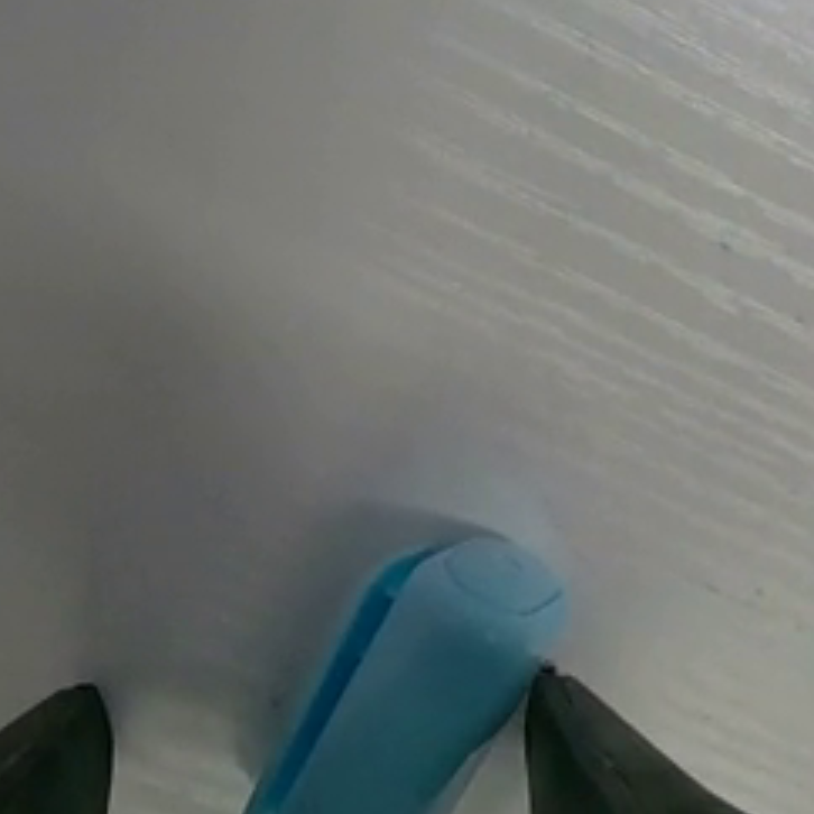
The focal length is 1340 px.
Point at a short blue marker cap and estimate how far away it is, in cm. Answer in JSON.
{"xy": [449, 634], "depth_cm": 14.1}
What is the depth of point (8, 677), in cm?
15.2
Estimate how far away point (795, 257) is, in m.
0.13
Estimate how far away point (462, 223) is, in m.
0.13
